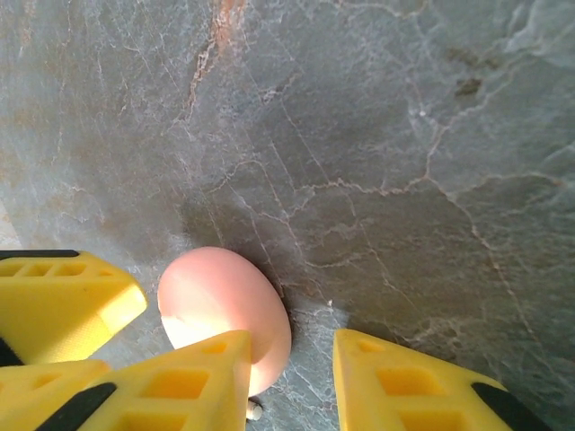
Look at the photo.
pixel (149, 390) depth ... 6.5 centimeters
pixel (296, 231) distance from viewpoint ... 9.2 centimeters
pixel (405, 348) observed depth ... 7.7 centimeters
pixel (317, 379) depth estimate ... 10.9 centimeters
